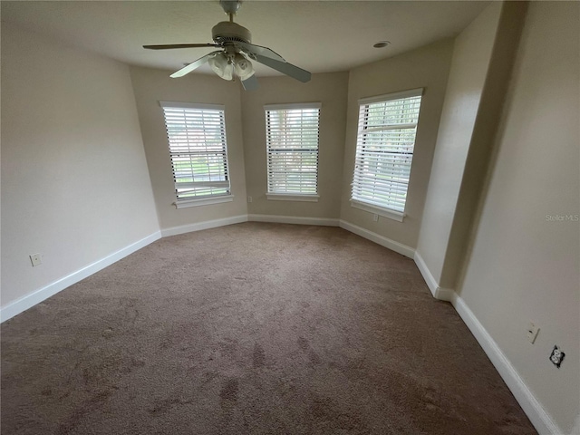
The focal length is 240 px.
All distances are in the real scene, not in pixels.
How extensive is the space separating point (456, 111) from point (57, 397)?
3673mm

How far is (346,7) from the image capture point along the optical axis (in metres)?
1.79

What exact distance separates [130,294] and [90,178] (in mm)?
1421

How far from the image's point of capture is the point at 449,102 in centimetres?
241

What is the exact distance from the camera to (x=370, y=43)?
96.6 inches

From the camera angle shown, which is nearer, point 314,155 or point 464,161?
point 464,161

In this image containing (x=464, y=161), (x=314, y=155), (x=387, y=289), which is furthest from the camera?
(x=314, y=155)

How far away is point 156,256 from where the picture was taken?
327cm

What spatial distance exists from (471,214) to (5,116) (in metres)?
3.97

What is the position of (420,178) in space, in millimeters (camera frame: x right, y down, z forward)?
(1566, -472, 2895)

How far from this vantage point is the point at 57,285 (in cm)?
248

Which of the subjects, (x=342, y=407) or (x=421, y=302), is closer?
(x=342, y=407)

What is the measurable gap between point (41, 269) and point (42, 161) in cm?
104

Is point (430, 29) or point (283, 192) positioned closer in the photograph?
point (430, 29)

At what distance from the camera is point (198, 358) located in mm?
1722

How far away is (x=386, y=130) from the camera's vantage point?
10.3ft

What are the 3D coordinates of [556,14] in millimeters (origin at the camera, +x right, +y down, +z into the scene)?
(1511, -1152, 1370)

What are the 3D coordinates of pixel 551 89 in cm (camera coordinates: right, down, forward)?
(149, -73, 138)

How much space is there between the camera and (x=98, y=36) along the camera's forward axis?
2.24 m

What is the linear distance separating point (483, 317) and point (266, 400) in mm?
1694

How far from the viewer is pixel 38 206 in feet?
7.49

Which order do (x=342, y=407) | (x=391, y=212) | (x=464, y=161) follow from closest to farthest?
(x=342, y=407), (x=464, y=161), (x=391, y=212)

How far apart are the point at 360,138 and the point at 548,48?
2141mm
